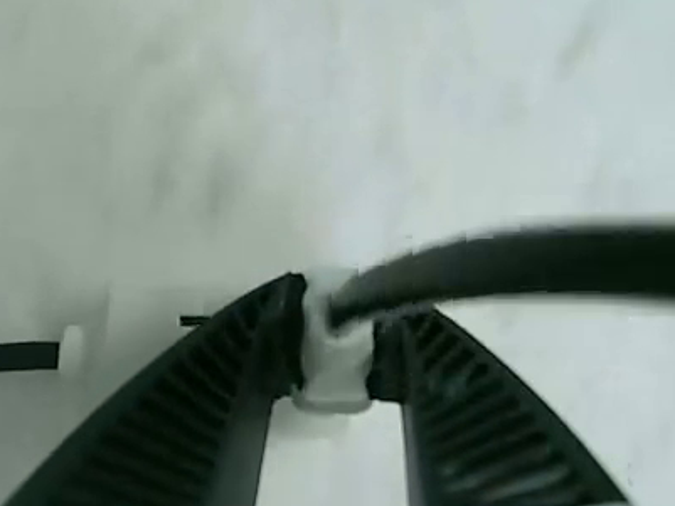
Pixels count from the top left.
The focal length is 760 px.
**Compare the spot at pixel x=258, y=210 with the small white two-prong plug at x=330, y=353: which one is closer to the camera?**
small white two-prong plug at x=330, y=353

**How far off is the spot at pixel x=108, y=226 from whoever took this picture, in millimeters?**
161

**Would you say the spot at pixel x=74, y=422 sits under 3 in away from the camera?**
No.

